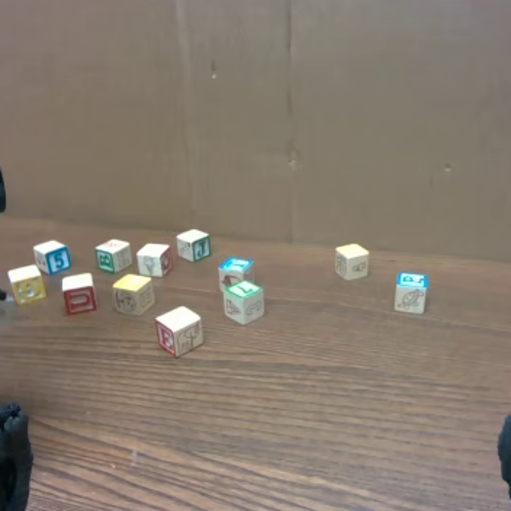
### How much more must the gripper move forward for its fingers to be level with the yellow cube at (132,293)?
Approximately 13.6 inches.

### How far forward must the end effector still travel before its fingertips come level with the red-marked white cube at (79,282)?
Around 14.3 inches forward.

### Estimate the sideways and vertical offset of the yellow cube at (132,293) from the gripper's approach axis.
In the gripper frame, pointing the fingers straight at the yellow cube at (132,293) calls for a shift of 5.8 inches left and 6.4 inches down.

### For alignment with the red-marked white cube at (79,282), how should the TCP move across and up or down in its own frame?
Aligning the claw with the red-marked white cube at (79,282) in the gripper's frame takes 8.2 inches left and 6.2 inches down.

